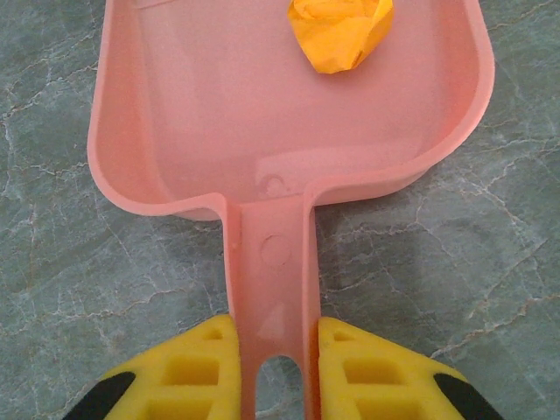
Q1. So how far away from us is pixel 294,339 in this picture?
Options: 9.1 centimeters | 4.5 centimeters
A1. 9.1 centimeters

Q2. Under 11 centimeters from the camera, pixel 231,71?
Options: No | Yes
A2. No

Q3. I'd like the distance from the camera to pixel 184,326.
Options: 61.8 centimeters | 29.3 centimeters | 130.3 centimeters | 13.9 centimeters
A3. 13.9 centimeters

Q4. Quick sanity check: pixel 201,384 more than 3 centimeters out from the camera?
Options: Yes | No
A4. Yes

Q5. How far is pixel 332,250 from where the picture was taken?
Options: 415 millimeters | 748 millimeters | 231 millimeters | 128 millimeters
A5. 128 millimeters

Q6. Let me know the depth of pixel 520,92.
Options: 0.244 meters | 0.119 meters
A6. 0.119 meters

